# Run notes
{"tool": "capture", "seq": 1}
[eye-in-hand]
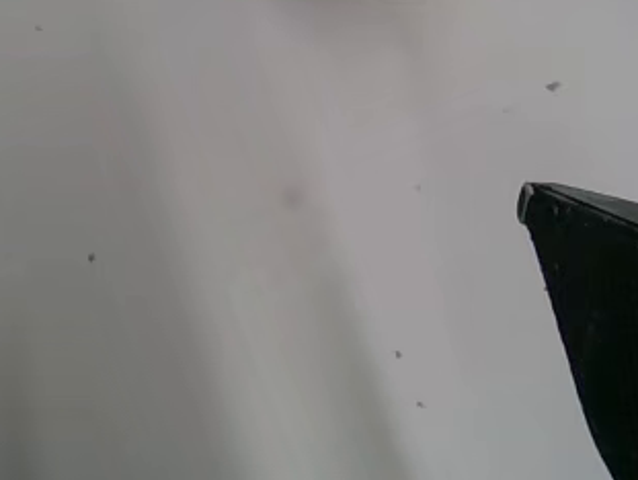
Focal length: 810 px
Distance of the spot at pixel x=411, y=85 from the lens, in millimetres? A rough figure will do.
Approximately 239 mm.
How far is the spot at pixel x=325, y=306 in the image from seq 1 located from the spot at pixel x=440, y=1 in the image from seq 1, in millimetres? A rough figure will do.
Approximately 101 mm.
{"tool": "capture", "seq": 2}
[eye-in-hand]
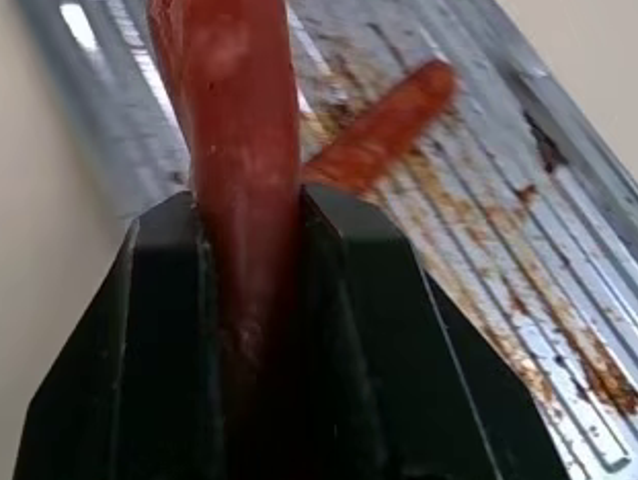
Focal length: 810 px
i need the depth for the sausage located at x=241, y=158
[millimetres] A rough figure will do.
Approximately 88 mm.
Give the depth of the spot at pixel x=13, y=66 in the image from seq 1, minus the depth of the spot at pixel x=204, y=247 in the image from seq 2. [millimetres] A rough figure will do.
158 mm.
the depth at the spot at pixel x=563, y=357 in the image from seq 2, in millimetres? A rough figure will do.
Approximately 233 mm.
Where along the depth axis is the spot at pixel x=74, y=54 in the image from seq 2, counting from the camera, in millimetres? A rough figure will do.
Approximately 226 mm.
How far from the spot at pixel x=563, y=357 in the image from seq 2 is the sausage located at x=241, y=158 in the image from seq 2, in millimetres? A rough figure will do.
Approximately 167 mm.
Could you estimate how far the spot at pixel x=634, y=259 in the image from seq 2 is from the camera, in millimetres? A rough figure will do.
Approximately 245 mm.
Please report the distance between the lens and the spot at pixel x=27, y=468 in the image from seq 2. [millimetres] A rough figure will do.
Approximately 62 mm.
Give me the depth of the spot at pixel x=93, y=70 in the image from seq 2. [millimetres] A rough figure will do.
Approximately 226 mm.
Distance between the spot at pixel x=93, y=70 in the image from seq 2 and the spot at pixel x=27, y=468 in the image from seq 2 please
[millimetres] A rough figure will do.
Approximately 183 mm.
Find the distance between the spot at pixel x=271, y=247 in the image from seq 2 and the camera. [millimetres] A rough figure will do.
Approximately 85 mm.
